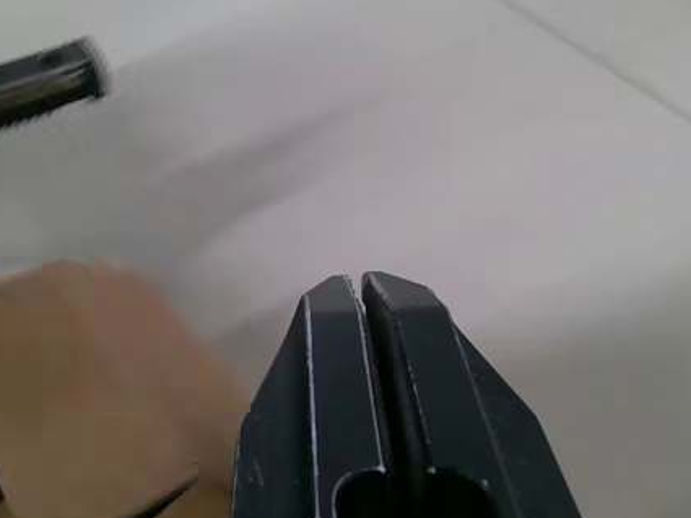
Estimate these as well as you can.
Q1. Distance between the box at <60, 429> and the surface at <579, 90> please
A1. ~23.5 cm

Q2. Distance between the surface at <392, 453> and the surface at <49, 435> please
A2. ~6.3 cm

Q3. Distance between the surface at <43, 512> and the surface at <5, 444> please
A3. ~1.4 cm

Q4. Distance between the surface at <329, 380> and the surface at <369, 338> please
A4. ~1.1 cm

